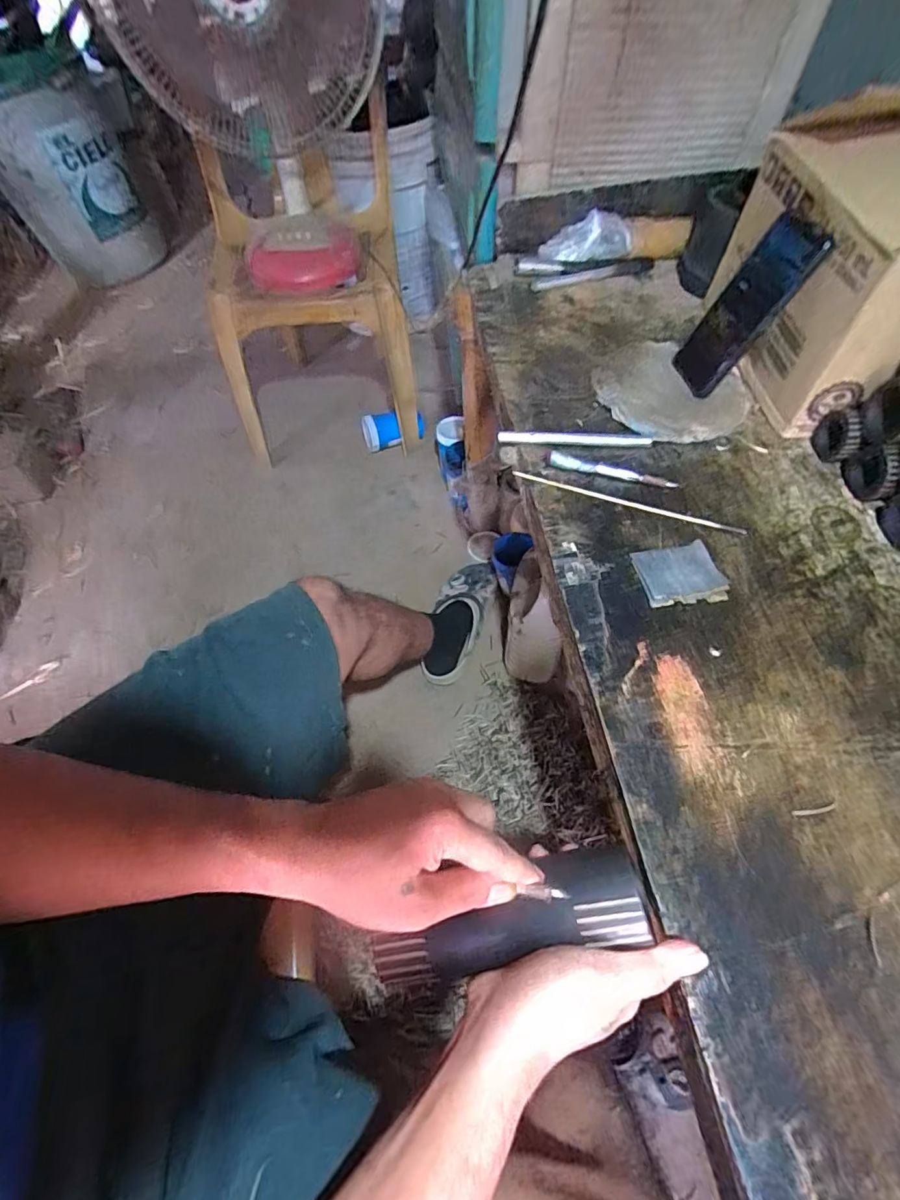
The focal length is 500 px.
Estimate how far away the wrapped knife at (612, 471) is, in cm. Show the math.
Opposite edges: (546, 457), (673, 489)
True span across the view: about 13.4 cm
Span in the image = sqrt((673 - 546)^2 + (489 - 457)^2) = 131 px
Distance from the camera = focal length * true span / span in the image = 500 * 13.4 / 131 = 51.1 cm
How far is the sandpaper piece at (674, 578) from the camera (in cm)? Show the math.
Opposite edges: (643, 590), (722, 573)
True span across the view: about 7.2 cm
Span in the image = sqrt((722 - 643)^2 + (590 - 573)^2) = 81 px
Distance from the camera = focal length * true span / span in the image = 500 * 7.2 / 81 = 44.4 cm
